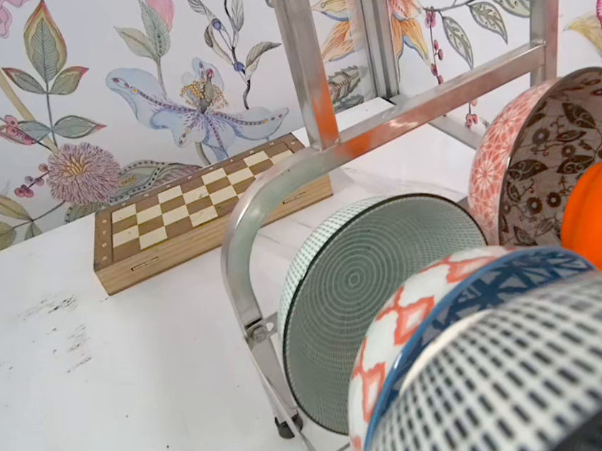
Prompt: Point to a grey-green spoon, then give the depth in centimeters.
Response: Not visible

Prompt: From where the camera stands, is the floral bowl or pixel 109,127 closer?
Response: floral bowl

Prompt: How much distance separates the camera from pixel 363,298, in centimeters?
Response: 21.0

